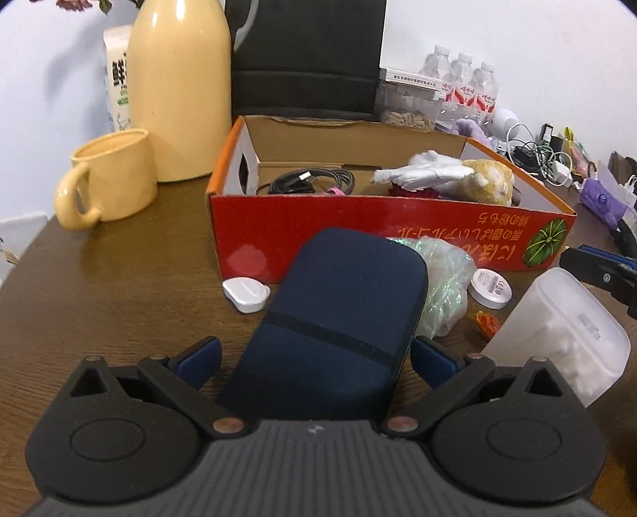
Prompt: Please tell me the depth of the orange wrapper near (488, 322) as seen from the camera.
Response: about 7.0 in

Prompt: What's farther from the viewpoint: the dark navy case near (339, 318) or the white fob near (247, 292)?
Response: the white fob

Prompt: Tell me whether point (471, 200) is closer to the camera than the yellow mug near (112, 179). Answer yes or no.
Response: no

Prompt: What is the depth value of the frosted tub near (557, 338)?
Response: about 3.5 in

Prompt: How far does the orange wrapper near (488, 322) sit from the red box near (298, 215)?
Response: about 5.7 in

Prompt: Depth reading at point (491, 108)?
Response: about 20.2 in

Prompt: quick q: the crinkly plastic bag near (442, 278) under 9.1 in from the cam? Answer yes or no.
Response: yes

